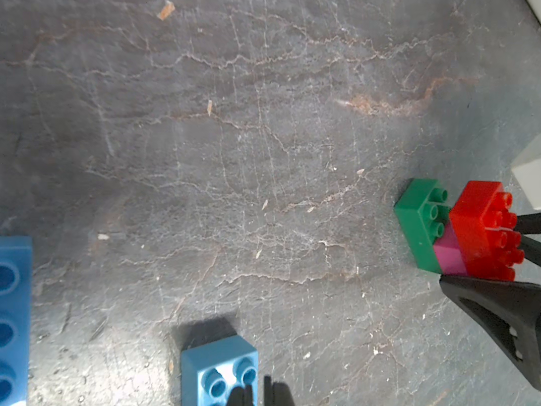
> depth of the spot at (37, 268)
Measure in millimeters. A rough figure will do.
117
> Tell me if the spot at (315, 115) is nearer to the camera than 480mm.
yes
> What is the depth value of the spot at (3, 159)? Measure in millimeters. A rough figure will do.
110
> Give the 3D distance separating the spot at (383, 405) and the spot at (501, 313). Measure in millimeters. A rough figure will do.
111
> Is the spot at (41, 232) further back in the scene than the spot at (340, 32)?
no
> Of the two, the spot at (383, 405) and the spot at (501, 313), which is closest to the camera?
spot at (501, 313)
